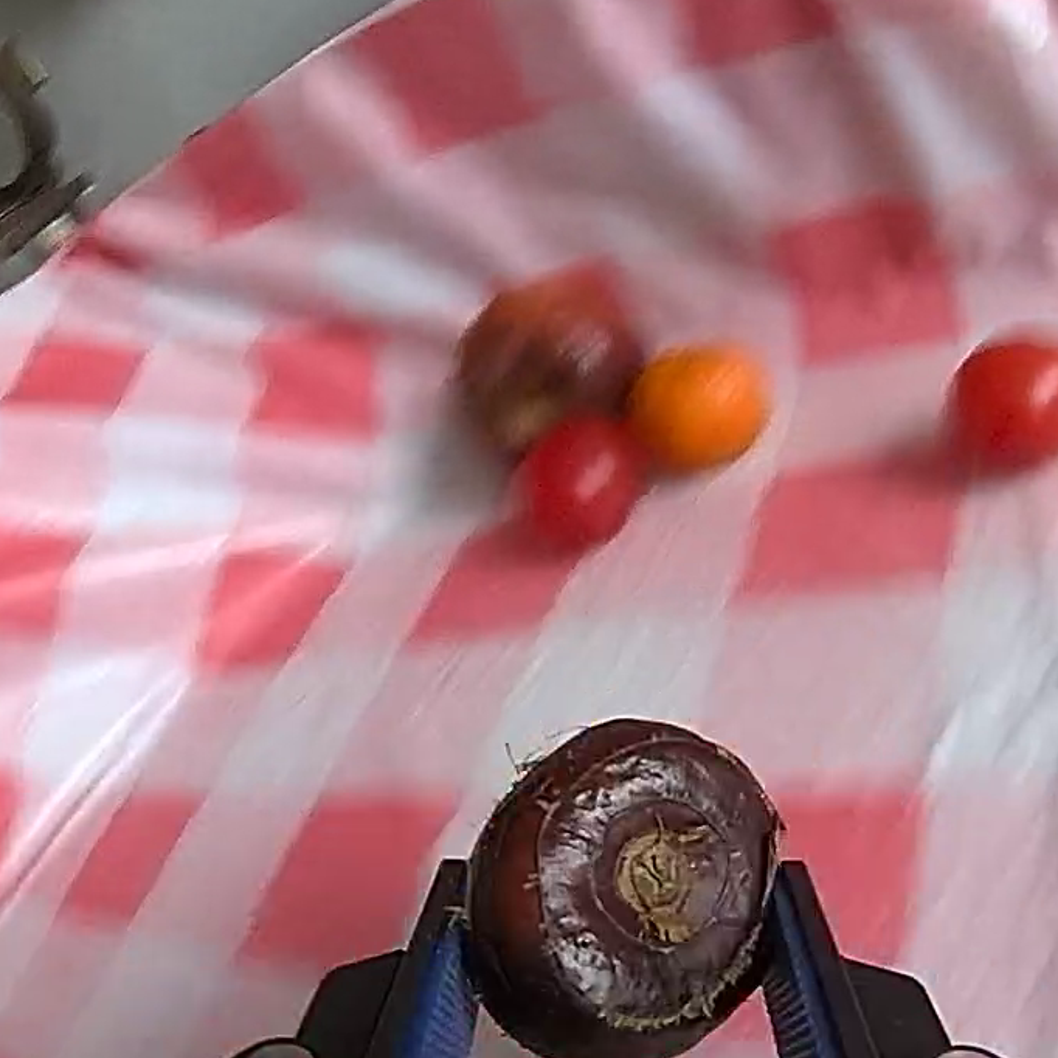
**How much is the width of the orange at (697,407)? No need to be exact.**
4 cm

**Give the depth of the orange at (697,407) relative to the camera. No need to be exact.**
27 cm

